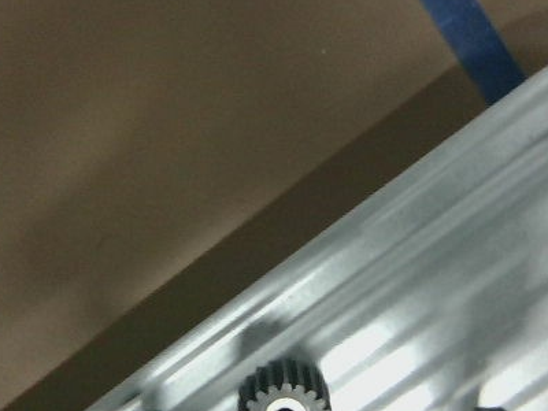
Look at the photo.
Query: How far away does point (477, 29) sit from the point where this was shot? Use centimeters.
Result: 13.9 cm.
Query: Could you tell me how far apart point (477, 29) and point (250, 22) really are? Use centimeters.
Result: Just about 4.9 cm.
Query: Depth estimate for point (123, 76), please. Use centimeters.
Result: The depth is 14.0 cm.
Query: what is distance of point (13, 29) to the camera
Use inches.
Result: Close to 5.4 in.
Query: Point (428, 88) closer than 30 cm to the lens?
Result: yes
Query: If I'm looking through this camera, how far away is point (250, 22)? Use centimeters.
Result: It's roughly 13.8 cm from the lens.
